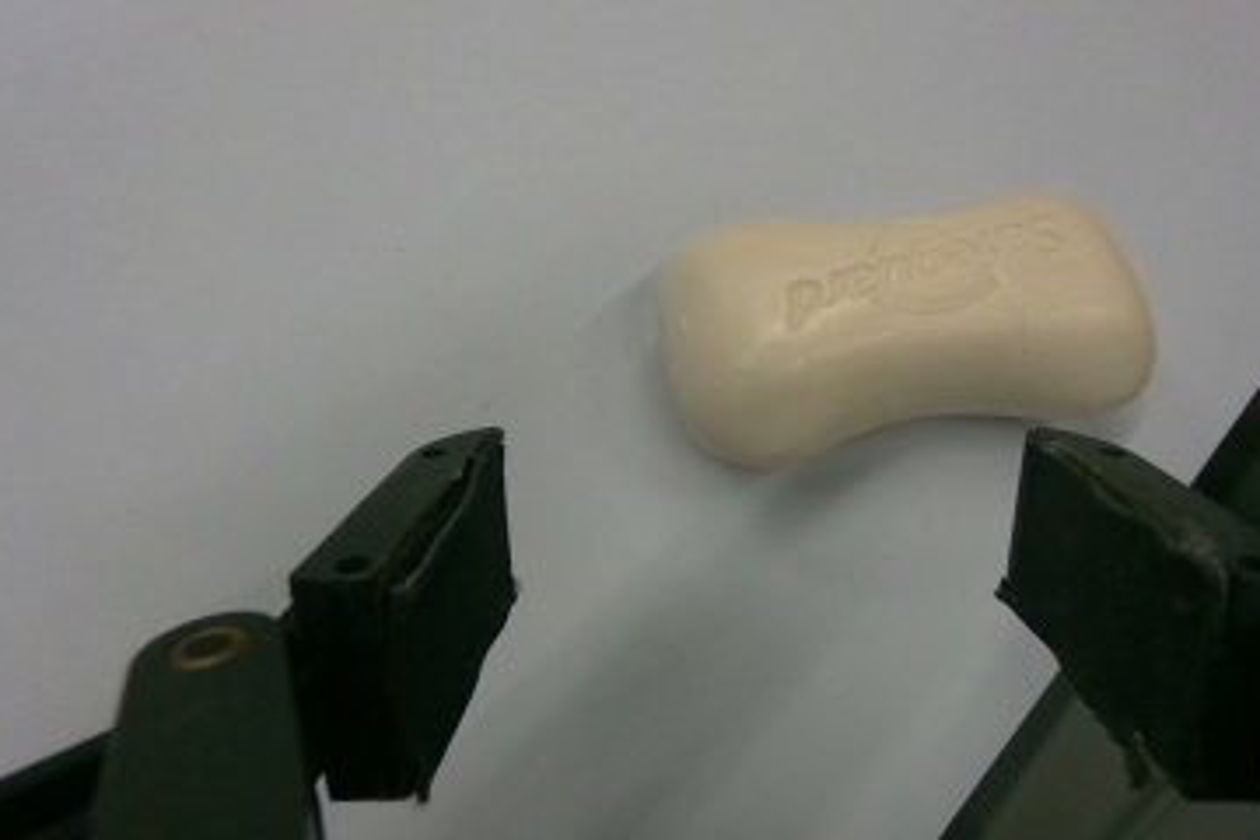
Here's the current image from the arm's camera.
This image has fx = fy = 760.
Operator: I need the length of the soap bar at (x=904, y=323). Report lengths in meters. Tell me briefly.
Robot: 0.095 m or so.
